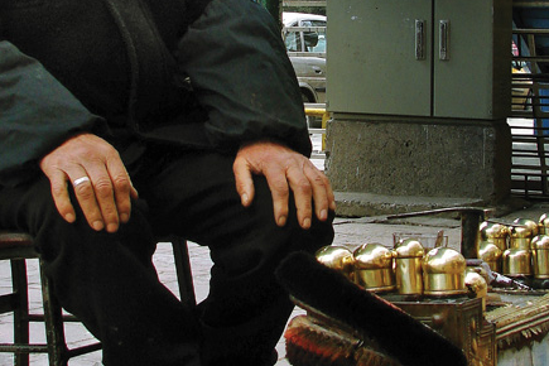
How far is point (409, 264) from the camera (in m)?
2.338
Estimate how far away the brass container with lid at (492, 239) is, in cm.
316.0
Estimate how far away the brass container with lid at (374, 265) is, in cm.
234.0
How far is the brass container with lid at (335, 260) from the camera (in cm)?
234.8
